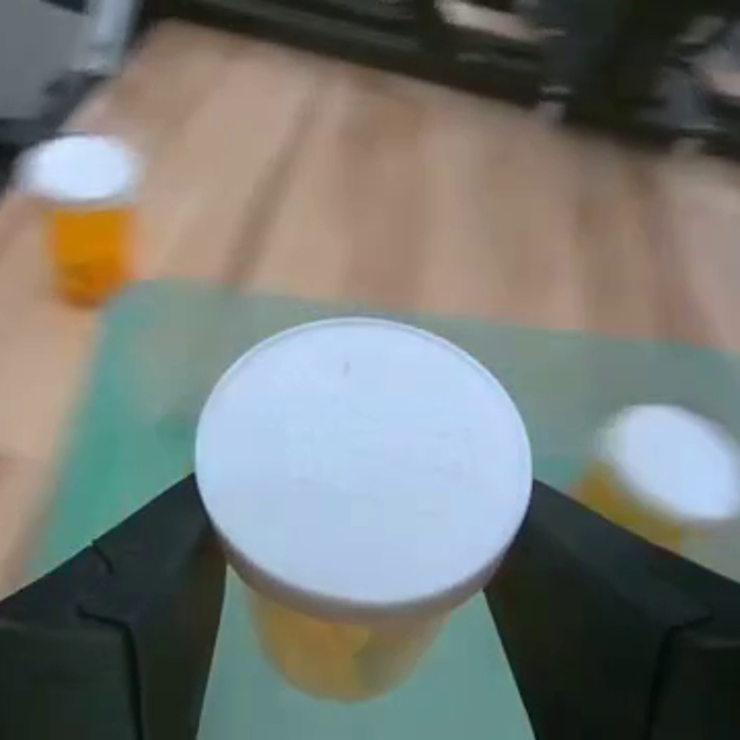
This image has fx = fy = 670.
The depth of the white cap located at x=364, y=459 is 3 in.
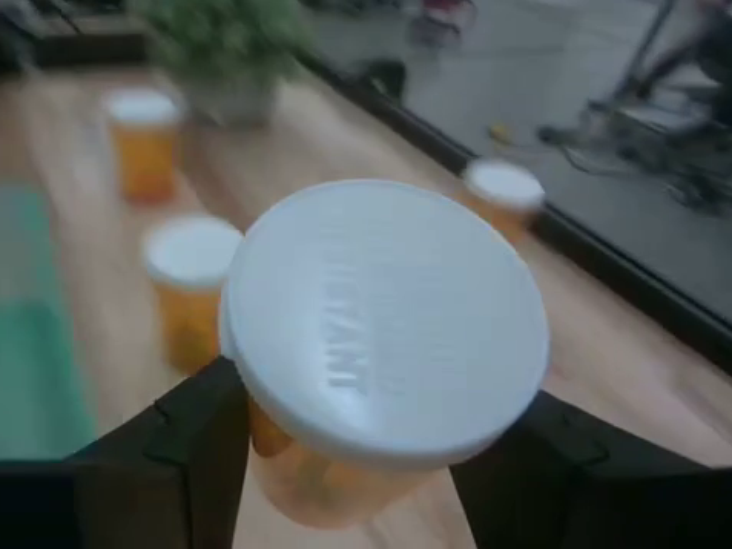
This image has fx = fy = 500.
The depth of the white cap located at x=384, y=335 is 3 in.
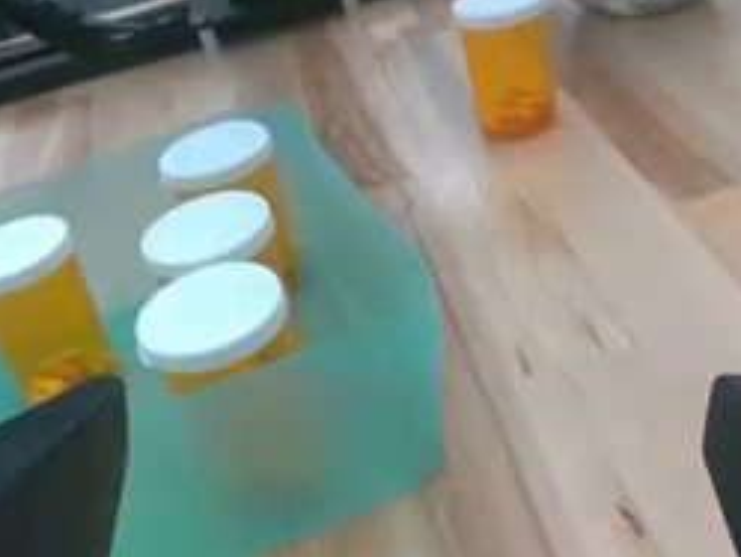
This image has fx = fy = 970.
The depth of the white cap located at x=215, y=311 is 11 in.
